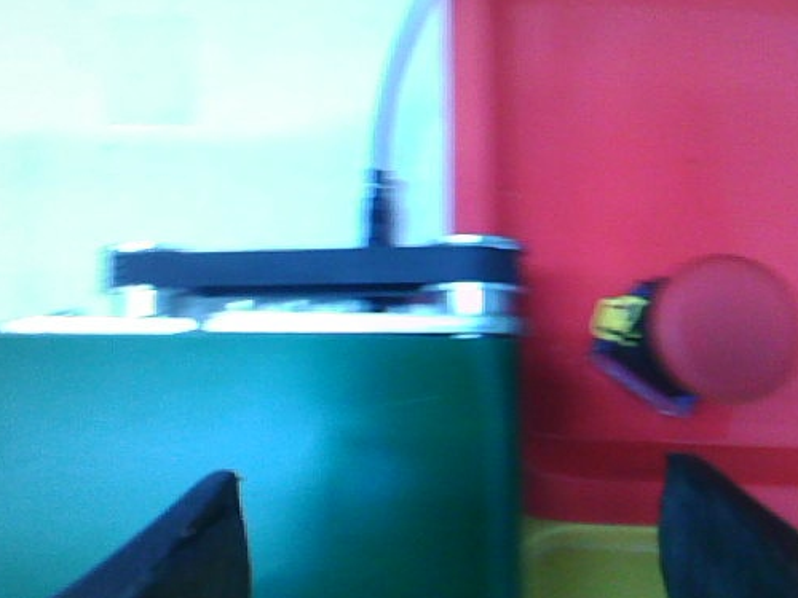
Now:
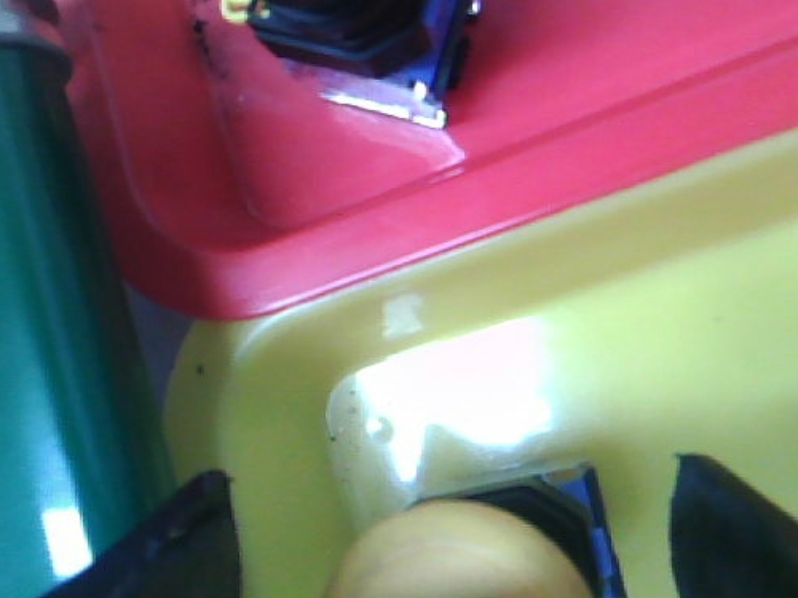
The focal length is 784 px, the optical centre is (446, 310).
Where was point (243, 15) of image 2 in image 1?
[609, 336]
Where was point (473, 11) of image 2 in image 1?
hidden
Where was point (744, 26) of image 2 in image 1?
out of view
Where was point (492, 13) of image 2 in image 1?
hidden
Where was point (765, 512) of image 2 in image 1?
on the gripper
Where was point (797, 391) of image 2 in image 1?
out of view
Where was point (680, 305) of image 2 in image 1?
hidden
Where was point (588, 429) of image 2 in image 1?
out of view
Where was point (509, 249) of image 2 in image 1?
hidden
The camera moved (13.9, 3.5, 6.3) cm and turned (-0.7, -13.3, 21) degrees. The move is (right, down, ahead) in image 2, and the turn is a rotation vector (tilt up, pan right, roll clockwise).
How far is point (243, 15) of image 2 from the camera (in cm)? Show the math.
Match in image 1: (609, 336)
Lens distortion: small
Corrected for the turn = (609, 336) rotated by (0.7, 13.3, -21) degrees = (805, 228)
Parallax in x = 805 - 243 = 562 px
Pixels from centre = 805 - 446 = 359 px
Depth = (focal length * move right - pixels from centre * move ahead) / parallax = (784 * 13.9 - 359 * 6.3) / 562 = (10897.6 - 2261.7) / 562 = 8635.9 / 562 = 15.4 cm
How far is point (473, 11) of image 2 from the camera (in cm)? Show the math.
Match in image 1: hidden, so can't triangulate
Estimated depth: about 17.9 cm
